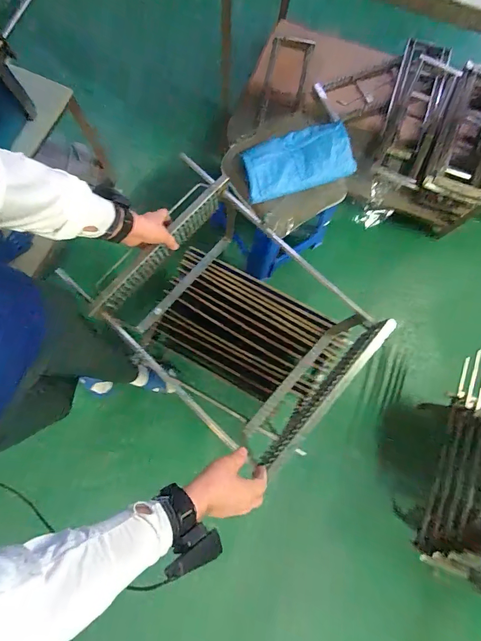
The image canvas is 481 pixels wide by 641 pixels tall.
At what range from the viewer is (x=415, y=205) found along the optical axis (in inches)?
54.45

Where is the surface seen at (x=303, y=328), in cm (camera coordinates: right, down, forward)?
(17.5, 1.5, 97.7)

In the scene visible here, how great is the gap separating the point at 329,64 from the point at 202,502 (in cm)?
178.6

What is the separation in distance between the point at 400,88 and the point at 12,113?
1.549 meters

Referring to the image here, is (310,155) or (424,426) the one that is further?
(424,426)

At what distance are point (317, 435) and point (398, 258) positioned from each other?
838 millimetres

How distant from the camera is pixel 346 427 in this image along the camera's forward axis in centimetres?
148.1

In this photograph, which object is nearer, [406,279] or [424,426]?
[424,426]

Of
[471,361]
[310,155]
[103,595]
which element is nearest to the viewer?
[103,595]

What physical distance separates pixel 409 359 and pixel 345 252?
0.543 meters

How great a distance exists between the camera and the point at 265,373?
37.74 inches

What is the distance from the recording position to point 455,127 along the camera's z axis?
1369 millimetres

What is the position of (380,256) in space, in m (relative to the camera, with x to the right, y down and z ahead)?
(0.622, -0.299, 1.551)

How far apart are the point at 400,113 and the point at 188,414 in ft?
4.846

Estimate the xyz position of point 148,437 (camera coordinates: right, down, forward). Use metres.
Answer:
(-0.345, 0.422, 1.292)

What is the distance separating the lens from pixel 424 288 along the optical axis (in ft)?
4.879

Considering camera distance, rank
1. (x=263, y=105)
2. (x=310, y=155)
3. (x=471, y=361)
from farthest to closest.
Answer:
(x=263, y=105) > (x=471, y=361) > (x=310, y=155)

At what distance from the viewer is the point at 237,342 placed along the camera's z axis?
96.6cm

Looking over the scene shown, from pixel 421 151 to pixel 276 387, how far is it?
45.34 inches

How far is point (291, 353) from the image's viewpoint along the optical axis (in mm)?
969

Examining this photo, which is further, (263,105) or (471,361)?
(263,105)

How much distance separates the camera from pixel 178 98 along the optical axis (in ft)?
5.118

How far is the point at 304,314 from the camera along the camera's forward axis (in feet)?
3.216
